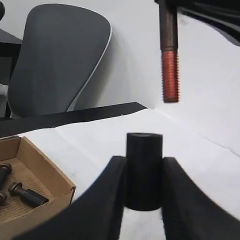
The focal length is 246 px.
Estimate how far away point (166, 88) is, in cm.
12.5
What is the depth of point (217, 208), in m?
0.07
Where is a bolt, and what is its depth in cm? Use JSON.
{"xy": [169, 60], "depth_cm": 12.5}
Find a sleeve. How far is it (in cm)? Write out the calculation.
Location: (144, 172)
Endpoints: (143, 210), (144, 133)
Apparent size = sqrt((144 - 143)^2 + (210 - 133)^2) = 77 px
Actual size: about 3.3 cm
Distance = focal length * actual size / apparent size = 246 * 3.3 / 77 = 10.5 cm
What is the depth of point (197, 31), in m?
0.69
